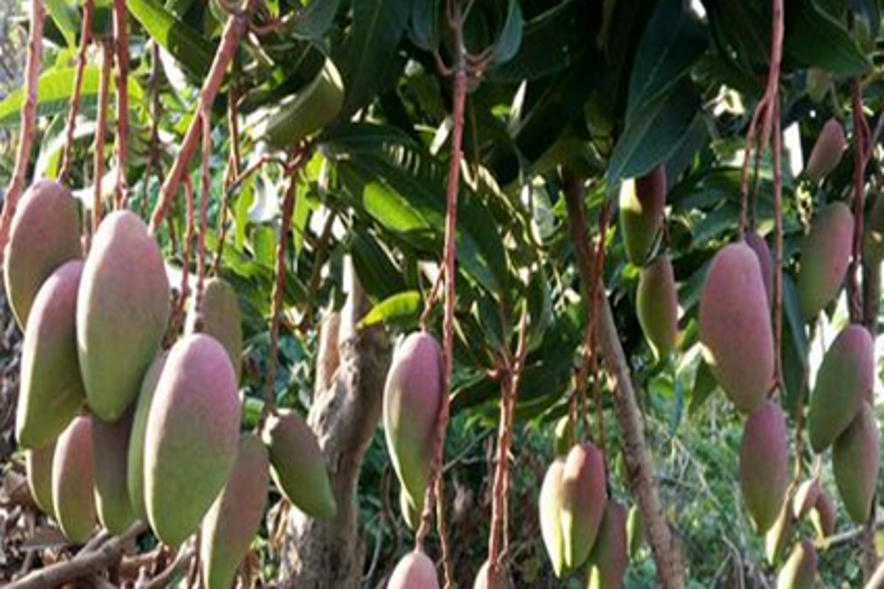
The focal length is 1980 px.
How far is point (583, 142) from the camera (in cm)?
167.4
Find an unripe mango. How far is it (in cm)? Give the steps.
Pixel: (121, 313)
Edges: (109, 421), (130, 213)
Span in the image = sqrt((130 - 109)^2 + (421 - 213)^2) = 209 px
Real span: about 12.2 cm
Depth = focal length * real span / span in the image = 1980 * 12.2 / 209 = 115.6 cm
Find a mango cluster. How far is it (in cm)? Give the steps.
Pixel: (138, 392)
Edges: (17, 209), (246, 550)
Span in the image = sqrt((246 - 17)^2 + (550 - 209)^2) = 411 px
Real span: about 24.5 cm
Depth = focal length * real span / span in the image = 1980 * 24.5 / 411 = 118.0 cm
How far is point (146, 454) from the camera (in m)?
1.136
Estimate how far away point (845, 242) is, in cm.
163.5
